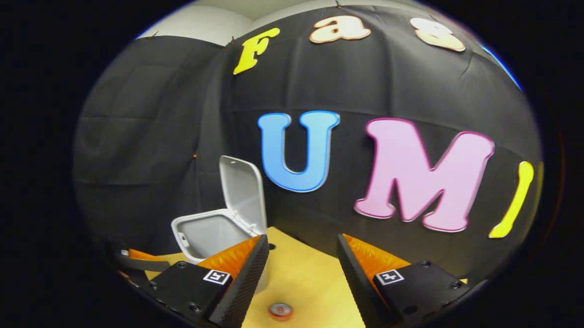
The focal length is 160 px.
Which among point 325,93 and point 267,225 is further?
point 267,225

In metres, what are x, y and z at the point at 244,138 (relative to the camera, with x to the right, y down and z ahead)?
(-0.242, -0.151, 0.783)

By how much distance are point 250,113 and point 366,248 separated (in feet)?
2.505

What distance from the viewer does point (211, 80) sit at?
808mm

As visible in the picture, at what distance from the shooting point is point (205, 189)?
0.887m

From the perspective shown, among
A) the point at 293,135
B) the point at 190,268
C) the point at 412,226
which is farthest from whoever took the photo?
the point at 293,135

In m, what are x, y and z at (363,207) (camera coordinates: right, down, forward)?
(0.222, 0.151, 0.441)

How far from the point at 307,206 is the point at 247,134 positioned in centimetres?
48.6

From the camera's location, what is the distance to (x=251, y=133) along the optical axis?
739mm

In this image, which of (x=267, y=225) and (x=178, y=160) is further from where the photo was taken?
(x=267, y=225)

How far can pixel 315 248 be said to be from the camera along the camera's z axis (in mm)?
652

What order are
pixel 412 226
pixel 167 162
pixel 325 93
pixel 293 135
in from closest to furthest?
pixel 412 226 → pixel 325 93 → pixel 293 135 → pixel 167 162

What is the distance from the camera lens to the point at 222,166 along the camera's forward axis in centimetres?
45.7

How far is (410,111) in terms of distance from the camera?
311 millimetres

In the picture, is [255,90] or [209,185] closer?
[255,90]

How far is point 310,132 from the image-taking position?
1.705 feet

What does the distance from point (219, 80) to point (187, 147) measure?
51.6cm

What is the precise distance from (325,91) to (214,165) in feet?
2.585

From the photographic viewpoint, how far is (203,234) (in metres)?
0.448

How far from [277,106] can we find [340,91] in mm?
268

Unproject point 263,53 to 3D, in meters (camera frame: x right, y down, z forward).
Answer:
(-0.158, -0.646, 0.621)

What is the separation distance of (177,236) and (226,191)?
0.797ft

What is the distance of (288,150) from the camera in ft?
1.973
